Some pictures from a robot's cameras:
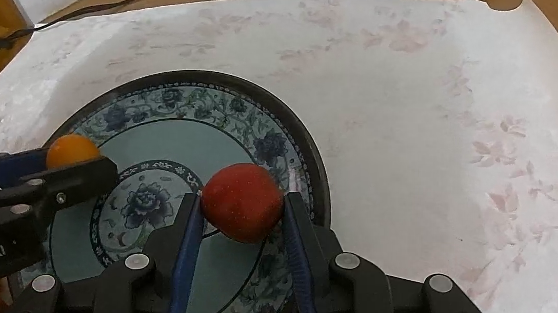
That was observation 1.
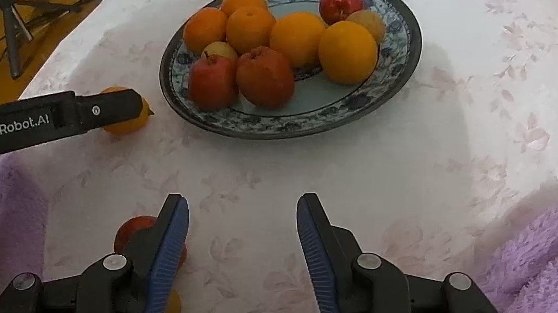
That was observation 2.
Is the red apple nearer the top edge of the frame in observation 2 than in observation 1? yes
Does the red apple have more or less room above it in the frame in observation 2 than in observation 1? less
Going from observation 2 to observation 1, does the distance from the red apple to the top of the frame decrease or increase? increase
